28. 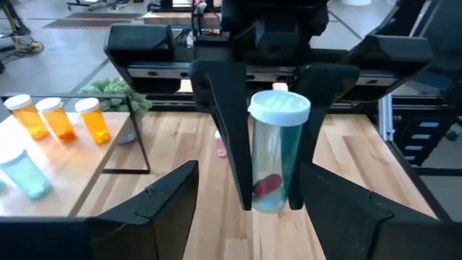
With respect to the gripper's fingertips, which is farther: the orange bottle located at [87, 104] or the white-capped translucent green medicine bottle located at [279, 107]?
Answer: The orange bottle.
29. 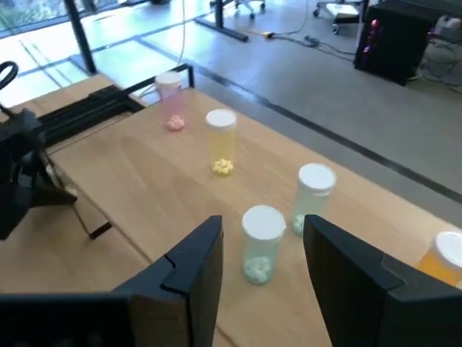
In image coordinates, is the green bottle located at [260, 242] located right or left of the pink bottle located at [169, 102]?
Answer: Right.
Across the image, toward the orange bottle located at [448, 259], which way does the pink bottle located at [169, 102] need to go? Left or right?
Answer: Right.
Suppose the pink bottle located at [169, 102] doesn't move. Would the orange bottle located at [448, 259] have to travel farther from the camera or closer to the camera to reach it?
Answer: Farther.
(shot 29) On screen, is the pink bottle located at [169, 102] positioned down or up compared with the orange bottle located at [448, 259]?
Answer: Up.
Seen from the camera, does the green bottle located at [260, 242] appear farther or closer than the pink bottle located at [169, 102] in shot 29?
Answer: Closer.
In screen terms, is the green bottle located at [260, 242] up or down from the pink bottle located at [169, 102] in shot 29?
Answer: Down.
